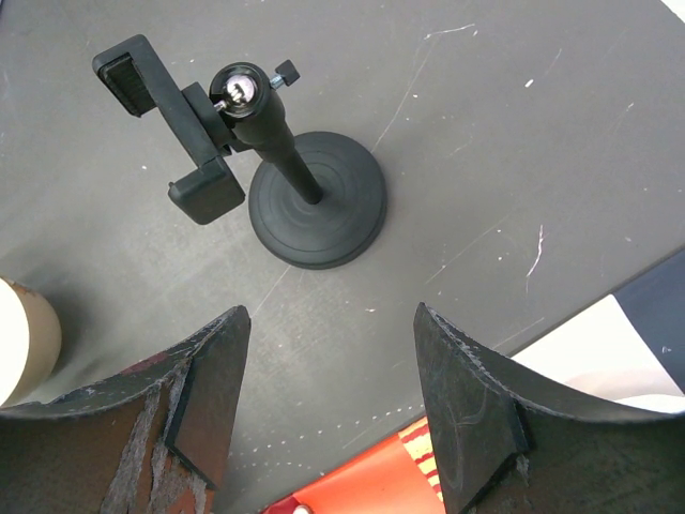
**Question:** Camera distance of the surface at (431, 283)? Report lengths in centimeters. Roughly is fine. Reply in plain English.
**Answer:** The camera sees the surface at (431, 283) at a depth of 32 cm.

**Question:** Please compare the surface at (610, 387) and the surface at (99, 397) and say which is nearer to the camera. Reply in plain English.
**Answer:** Between the surface at (610, 387) and the surface at (99, 397), the one that comes first in depth is the surface at (99, 397).

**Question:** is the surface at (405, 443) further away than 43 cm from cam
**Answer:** Nope.

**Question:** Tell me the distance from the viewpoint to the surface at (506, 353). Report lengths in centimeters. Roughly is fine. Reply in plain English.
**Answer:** The image puts the surface at (506, 353) at a depth of 31 cm.

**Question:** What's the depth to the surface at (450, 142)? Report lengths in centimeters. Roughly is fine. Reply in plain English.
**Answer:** From the viewpoint of this photo, the surface at (450, 142) is 34 cm away.

